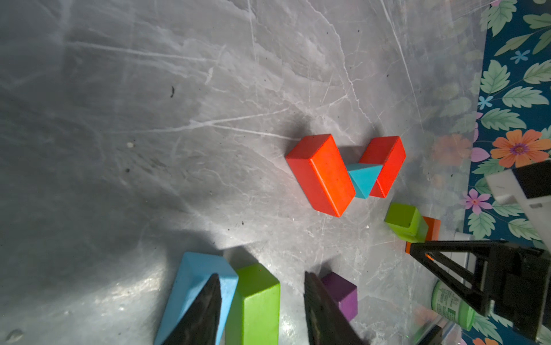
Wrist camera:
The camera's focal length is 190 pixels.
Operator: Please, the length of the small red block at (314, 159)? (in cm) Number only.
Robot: 6.7
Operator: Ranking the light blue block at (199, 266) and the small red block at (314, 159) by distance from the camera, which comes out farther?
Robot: small red block
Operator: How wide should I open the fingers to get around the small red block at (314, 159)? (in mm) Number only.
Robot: 39
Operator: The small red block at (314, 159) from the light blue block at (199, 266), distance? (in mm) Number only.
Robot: 98
